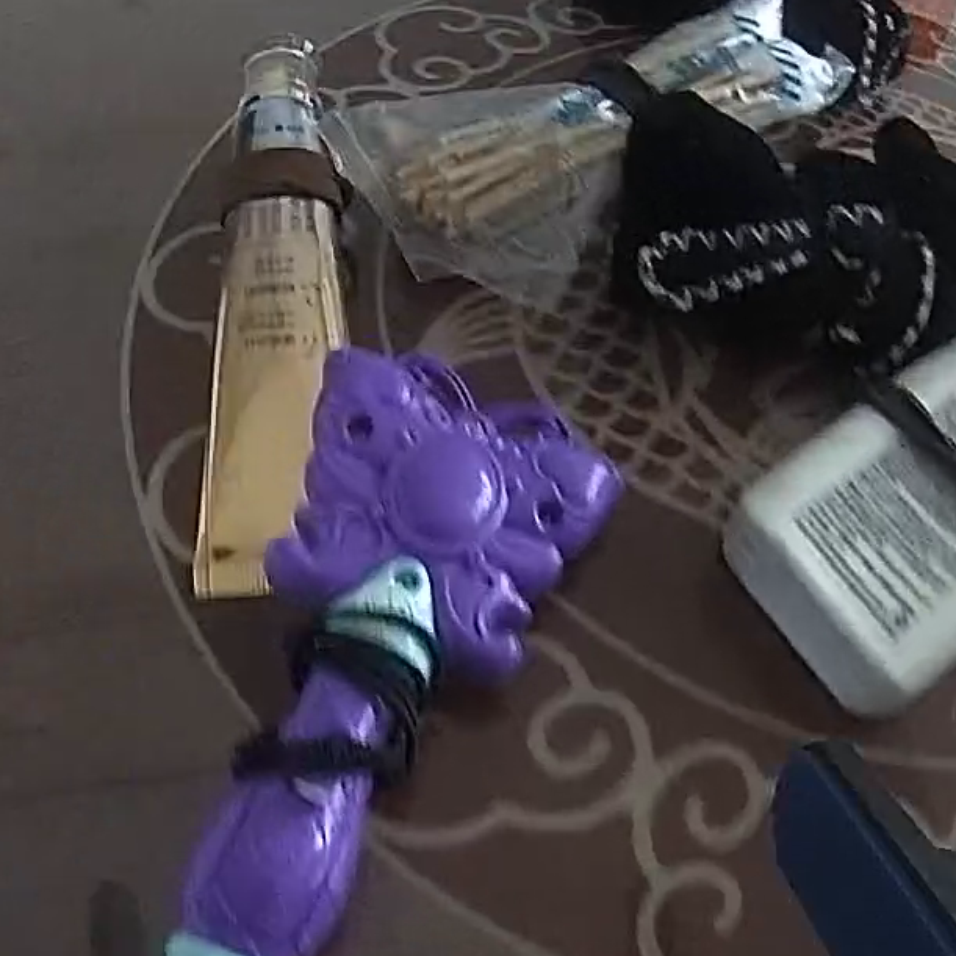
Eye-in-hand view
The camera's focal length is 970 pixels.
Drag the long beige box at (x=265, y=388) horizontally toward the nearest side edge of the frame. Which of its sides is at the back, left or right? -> right
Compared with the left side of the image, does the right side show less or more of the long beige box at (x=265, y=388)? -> less
